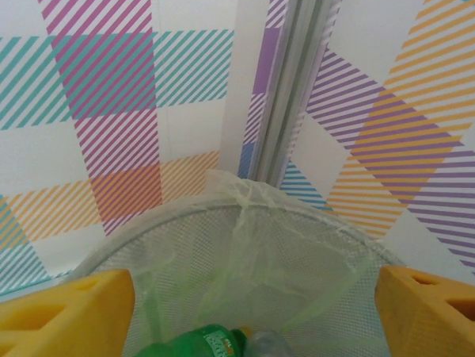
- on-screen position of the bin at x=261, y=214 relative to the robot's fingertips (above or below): Above.
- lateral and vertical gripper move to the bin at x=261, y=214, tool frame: Right by 1 centimetre and down by 7 centimetres.
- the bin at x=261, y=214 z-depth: 24 centimetres.
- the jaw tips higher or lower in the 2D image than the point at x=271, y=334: Higher.
